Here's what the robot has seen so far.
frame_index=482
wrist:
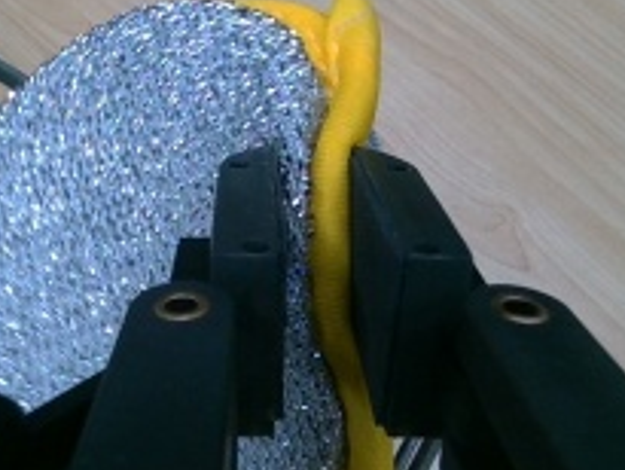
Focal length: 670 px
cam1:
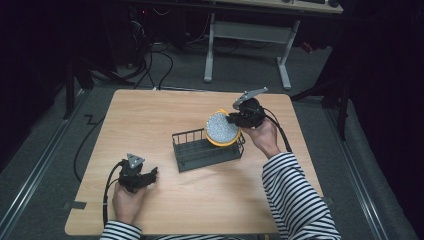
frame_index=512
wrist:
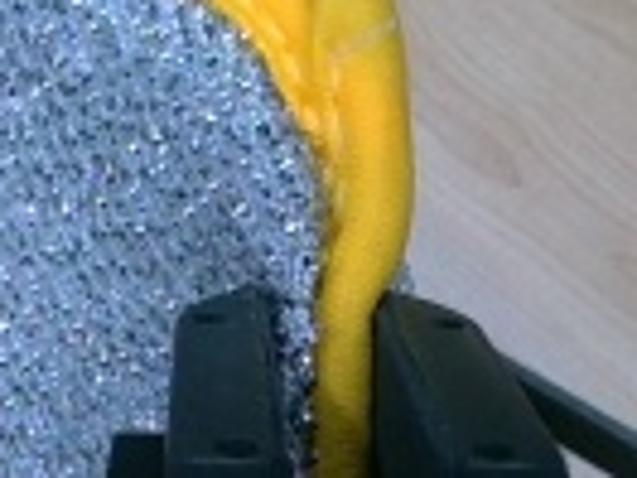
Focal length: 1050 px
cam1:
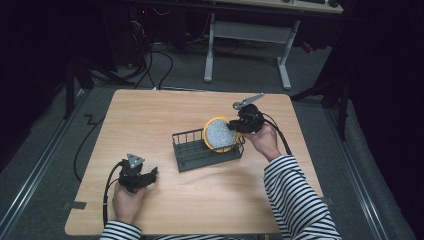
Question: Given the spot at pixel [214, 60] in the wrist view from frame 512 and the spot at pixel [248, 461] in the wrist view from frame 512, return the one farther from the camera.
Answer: The spot at pixel [214, 60] in the wrist view from frame 512.

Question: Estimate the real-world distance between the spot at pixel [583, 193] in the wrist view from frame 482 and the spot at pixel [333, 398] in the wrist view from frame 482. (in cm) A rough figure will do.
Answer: 22 cm.

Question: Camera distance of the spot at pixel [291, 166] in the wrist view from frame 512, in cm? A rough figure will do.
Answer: 10 cm.

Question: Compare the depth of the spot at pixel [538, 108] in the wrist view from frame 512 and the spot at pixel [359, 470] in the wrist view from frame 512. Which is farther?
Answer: The spot at pixel [538, 108] in the wrist view from frame 512.

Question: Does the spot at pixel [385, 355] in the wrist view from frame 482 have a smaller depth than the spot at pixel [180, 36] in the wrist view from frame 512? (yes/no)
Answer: Yes.

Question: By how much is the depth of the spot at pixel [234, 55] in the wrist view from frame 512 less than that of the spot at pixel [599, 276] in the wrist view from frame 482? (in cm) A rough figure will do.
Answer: 17 cm.

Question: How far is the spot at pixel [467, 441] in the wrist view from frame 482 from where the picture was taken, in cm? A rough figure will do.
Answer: 8 cm.

